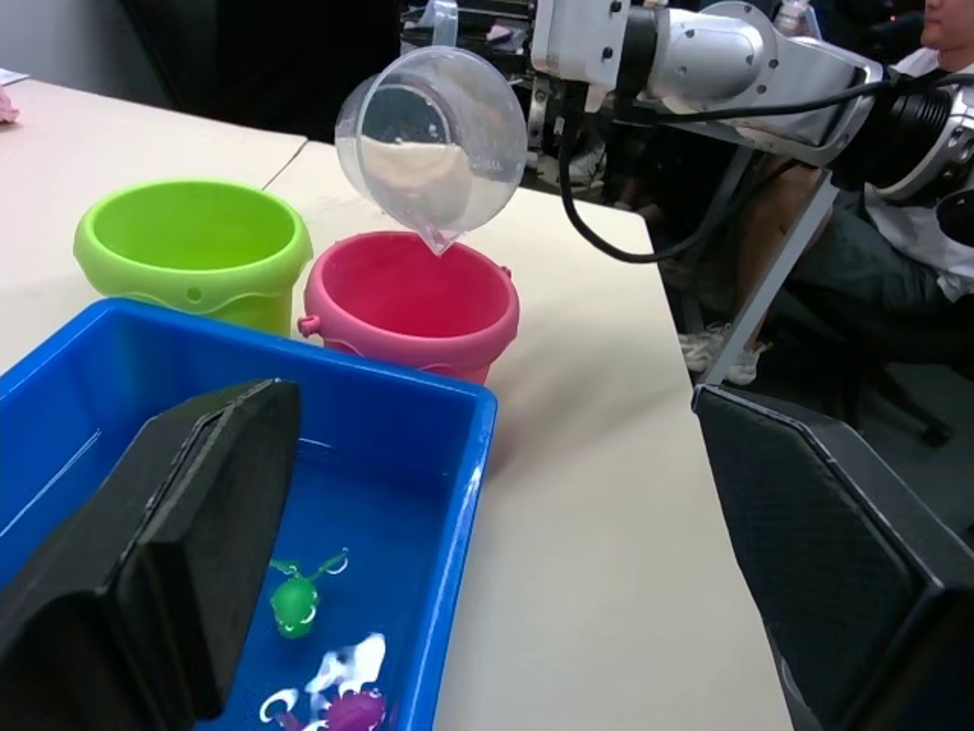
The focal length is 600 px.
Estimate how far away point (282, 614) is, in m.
0.21
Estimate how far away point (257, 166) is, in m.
0.56
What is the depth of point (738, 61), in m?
0.28
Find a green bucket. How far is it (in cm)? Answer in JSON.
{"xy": [190, 247], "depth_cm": 34.2}
